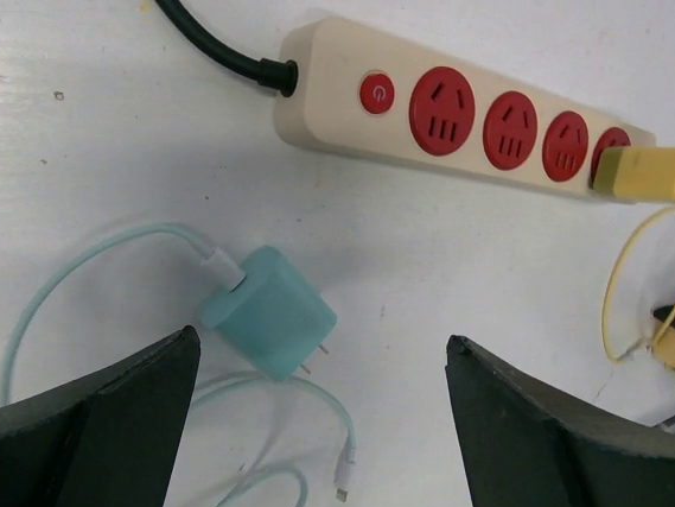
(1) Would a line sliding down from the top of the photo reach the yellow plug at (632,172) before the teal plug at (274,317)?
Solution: Yes.
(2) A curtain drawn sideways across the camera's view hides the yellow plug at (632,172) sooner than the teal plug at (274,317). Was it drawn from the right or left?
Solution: Right.
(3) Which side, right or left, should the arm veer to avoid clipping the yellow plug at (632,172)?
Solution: Left.
